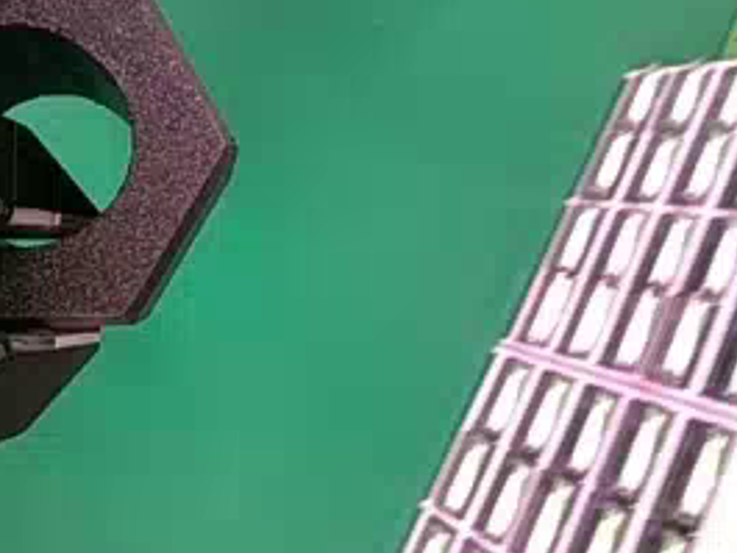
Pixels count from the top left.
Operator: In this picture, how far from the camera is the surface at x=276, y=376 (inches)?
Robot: 17.8
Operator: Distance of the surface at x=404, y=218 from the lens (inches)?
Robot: 19.4
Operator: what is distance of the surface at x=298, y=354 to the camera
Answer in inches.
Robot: 18.1
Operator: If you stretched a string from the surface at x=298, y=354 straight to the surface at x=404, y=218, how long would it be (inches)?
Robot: 5.5
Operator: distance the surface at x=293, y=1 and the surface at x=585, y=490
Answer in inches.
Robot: 16.4
